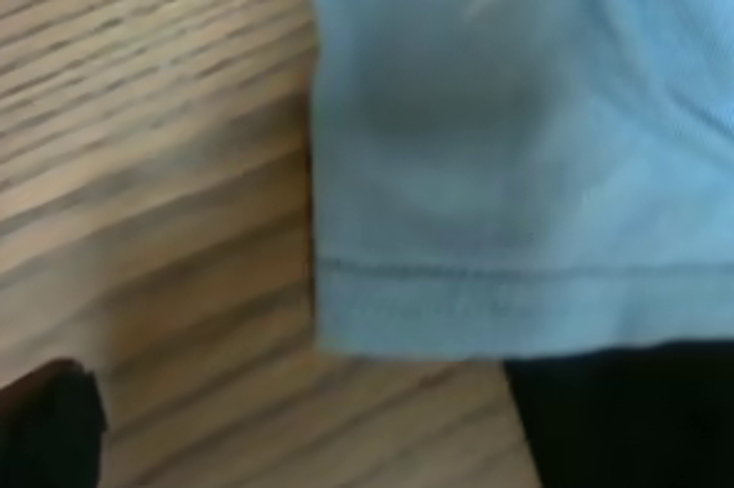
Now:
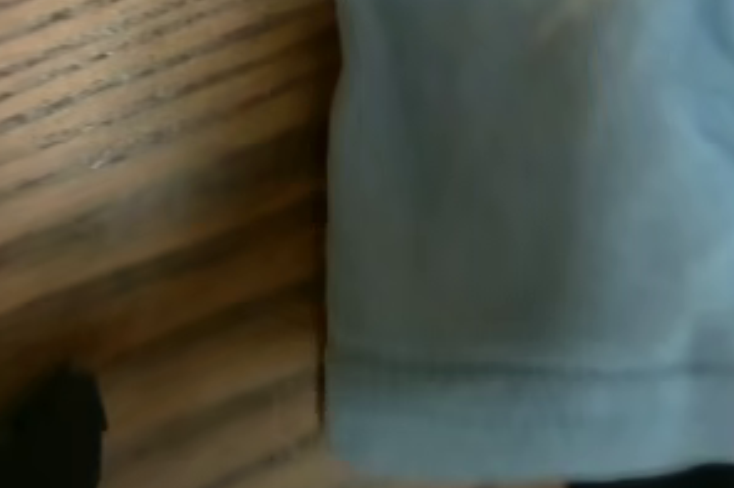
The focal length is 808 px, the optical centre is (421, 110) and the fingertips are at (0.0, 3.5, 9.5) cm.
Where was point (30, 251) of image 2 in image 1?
[95, 194]
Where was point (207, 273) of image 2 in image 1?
[225, 207]
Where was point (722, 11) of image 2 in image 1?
out of view
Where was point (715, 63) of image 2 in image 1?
[596, 37]
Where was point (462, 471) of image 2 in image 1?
[418, 352]
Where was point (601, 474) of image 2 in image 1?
[525, 353]
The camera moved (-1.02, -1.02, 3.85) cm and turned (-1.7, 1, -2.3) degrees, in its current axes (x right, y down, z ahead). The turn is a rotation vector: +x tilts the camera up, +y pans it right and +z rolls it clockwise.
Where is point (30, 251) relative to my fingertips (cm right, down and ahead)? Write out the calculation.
Same point in image 1: (95, 194)
Lens distortion: small
Corrected for the turn = (95, 194) rotated by (1.7, -1, 2.3) degrees = (77, 157)
Parallax in y = 157 - 251 = -94 px
Pixels from centre = 157 - 110 = 47 px
Depth = (focal length × move down - pixels from centre × move ahead) / parallax = (808 × (-1.02) - 47 × 3.85) / (-94) = (-824.16 - 180.95) / (-94) = -1005.11 / (-94) = 10.7 cm
Right of the camera = (x - centre x) × depth / focal length = (30 - 421) × 10.7 / 808 = -5.2 cm
Down from the camera = (y - centre y) × depth / focal length = (251 - 110) × 10.7 / 808 = 1.9 cm
From the fingertips = (right, down, depth) - fingertips = (-5.2, 1.9, 10.7) - (0.0, 3.5, 9.5) = (-5.2, -1.6, 1.2) cm
Between the fingers? no
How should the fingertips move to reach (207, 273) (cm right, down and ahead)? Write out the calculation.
Same point in image 1: (225, 207)
Lens distortion: small
Corrected for the turn = (225, 207) rotated by (1.7, -1, 2.3) degrees = (207, 175)
Parallax in y = 175 - 273 = -98 px
Pixels from centre = 175 - 110 = 65 px
Depth = (focal length × move down - pixels from centre × move ahead) / parallax = (808 × (-1.02) - 65 × 3.85) / (-98) = (-824.16 - 250.25) / (-98) = -1074.41 / (-98) = 11.0 cm
Right of the camera = (x - centre x) × depth / focal length = (207 - 421) × 11.0 / 808 = -2.9 cm
Down from the camera = (y - centre y) × depth / focal length = (273 - 110) × 11.0 / 808 = 2.2 cm
From the fingertips = (right, down, depth) - fingertips = (-2.9, 2.2, 11.0) - (0.0, 3.5, 9.5) = (-2.9, -1.3, 1.5) cm
Between the fingers? no
